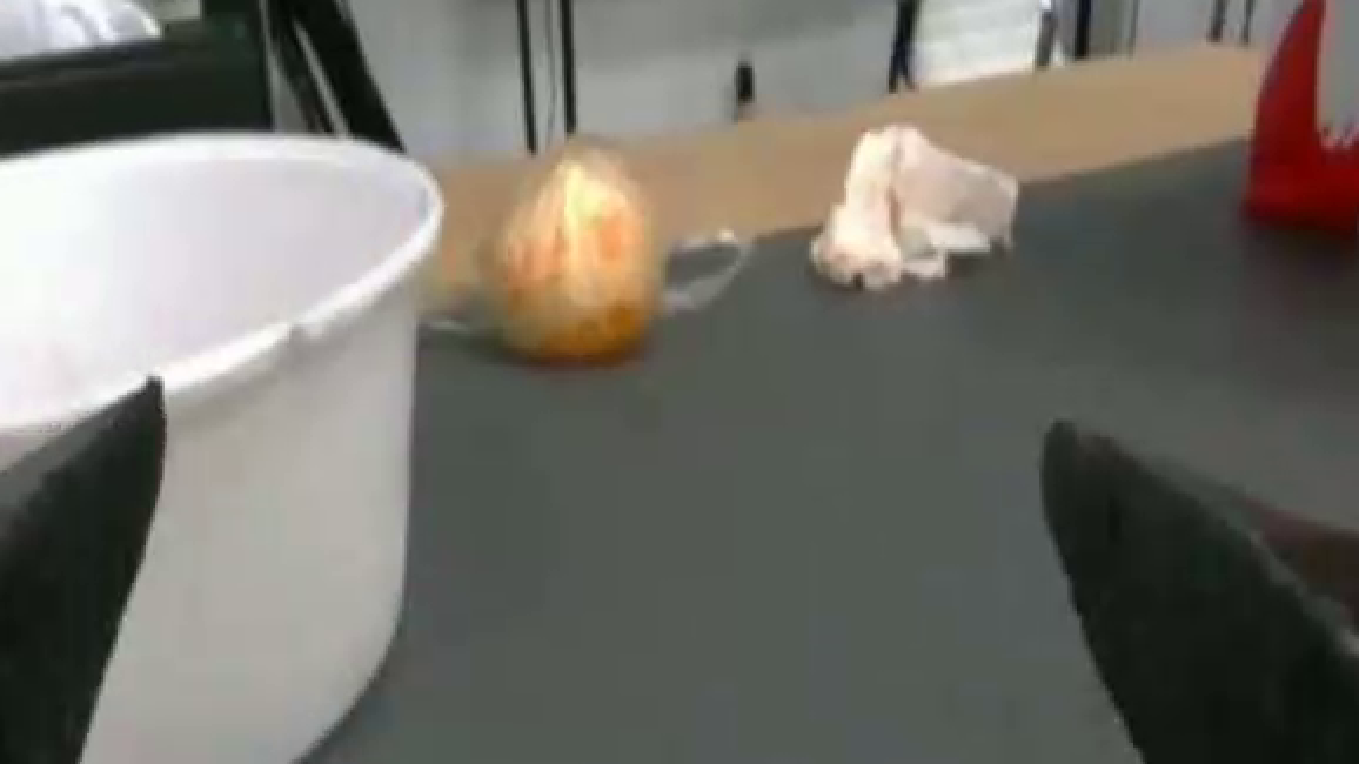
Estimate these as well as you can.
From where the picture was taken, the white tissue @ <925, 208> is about 0.553 meters away.
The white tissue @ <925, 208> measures 0.067 meters across.
